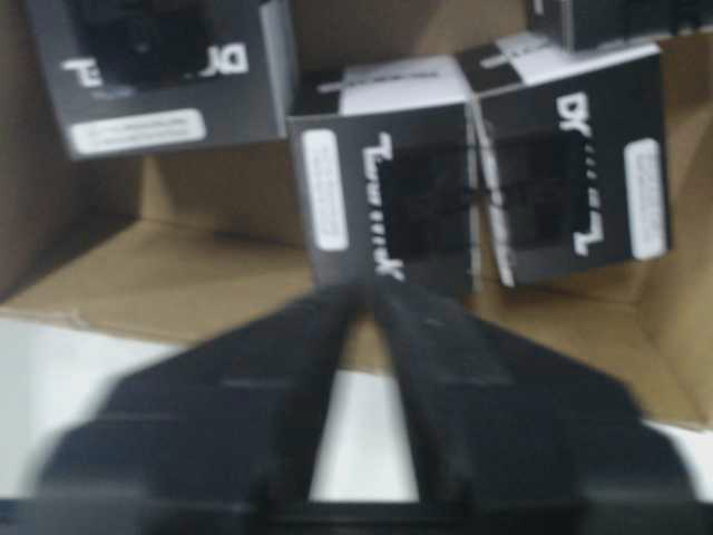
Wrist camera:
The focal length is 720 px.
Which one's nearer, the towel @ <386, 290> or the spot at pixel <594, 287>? No towel visible
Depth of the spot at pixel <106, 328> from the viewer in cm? About 20.2 centimeters
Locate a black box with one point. <384, 190>
